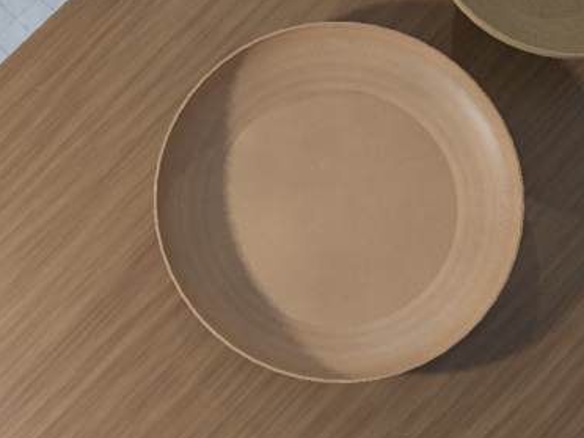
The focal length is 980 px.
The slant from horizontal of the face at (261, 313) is 21 degrees.
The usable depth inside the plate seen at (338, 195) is 29 millimeters.
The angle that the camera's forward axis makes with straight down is 12 degrees.
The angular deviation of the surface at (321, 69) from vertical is 66 degrees.
